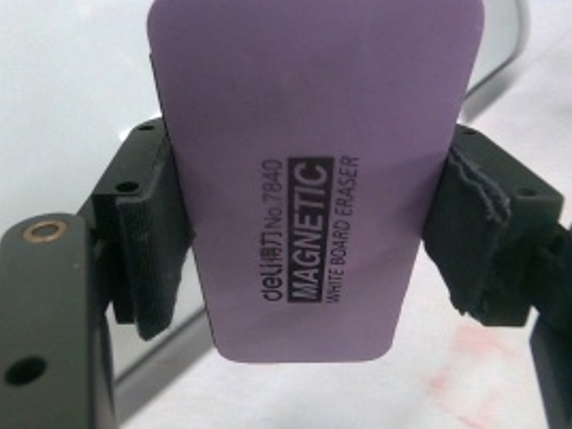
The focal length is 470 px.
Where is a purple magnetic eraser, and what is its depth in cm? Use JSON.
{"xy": [314, 41], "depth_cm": 7.9}
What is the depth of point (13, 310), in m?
0.060
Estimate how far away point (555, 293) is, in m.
0.074
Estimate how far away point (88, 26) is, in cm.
17.5
